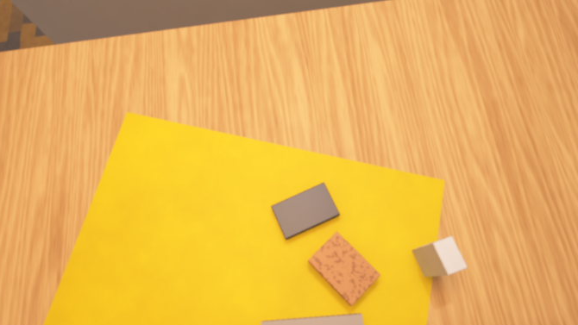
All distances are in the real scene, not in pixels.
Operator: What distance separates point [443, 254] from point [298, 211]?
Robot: 141mm
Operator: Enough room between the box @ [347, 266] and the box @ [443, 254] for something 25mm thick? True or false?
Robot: True
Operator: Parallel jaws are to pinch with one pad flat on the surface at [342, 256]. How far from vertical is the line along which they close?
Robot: 0°
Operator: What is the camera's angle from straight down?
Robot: 17°
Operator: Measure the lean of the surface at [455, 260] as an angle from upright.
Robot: 90°
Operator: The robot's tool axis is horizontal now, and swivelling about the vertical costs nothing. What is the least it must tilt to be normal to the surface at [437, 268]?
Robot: 0°
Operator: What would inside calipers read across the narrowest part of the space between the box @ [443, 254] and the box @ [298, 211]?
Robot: 78mm
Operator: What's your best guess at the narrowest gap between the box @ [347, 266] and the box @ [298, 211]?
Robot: 14mm
